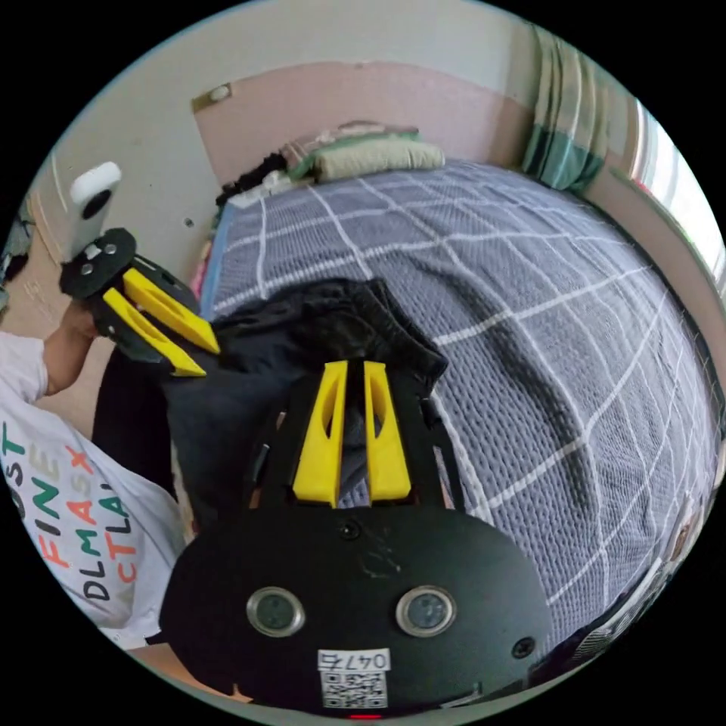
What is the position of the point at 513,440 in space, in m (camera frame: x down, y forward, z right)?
(0.074, 0.181, 0.153)

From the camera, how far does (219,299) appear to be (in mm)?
284

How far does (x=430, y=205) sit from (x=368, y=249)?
0.847 ft

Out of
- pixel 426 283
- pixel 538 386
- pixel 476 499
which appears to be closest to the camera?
pixel 476 499

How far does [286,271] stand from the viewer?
0.985 ft

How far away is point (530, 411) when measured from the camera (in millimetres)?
192

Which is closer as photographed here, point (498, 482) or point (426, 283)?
point (498, 482)

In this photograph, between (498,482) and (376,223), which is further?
(376,223)

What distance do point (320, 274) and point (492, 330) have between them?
249mm

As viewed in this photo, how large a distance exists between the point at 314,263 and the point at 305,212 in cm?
23.7

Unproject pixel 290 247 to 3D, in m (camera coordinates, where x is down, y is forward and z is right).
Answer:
(-0.216, 0.333, -0.135)

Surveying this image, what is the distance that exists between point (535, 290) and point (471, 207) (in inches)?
11.98

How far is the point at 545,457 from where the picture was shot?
0.168 metres

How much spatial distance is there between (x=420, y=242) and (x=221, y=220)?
57.6 cm

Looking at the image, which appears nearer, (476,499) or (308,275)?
(476,499)

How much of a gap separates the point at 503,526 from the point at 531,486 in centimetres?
5.0

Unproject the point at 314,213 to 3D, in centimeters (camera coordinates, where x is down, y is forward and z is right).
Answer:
(-35.1, 40.2, -11.6)

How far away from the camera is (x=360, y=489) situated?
169 millimetres

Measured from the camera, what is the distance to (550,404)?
186 mm

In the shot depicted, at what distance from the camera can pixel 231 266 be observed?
32.3 centimetres

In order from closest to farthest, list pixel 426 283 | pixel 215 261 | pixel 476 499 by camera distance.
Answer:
pixel 476 499 → pixel 426 283 → pixel 215 261

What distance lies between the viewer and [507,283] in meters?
0.273

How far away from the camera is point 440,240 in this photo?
1.063 feet
